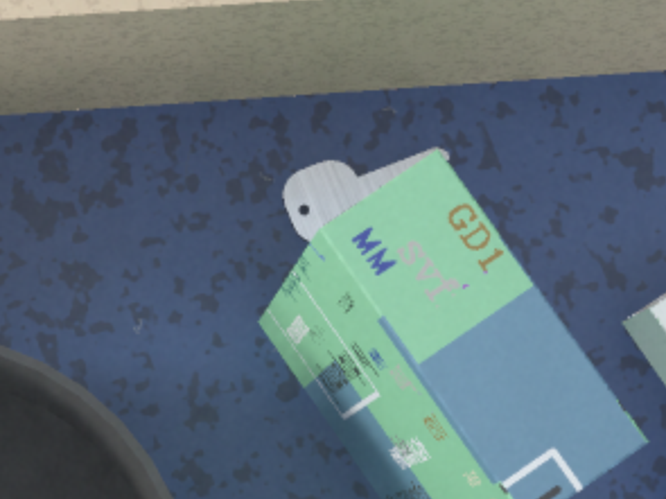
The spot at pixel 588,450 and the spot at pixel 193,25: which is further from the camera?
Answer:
The spot at pixel 193,25
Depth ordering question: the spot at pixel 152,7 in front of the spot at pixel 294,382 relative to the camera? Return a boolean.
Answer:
True
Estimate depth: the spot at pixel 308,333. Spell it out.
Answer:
Sixty-four centimetres
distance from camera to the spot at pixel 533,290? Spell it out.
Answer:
Fifty-four centimetres
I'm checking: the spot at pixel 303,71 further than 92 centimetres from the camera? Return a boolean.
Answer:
False
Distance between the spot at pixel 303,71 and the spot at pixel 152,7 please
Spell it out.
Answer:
Ten centimetres
